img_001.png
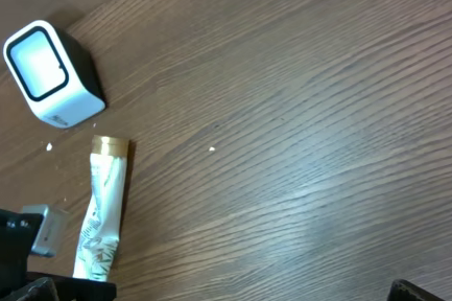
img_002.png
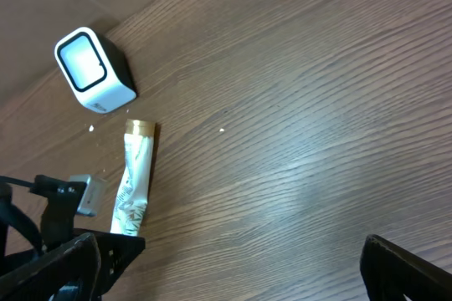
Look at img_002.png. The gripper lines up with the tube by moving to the left.
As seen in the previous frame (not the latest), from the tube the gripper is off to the right.
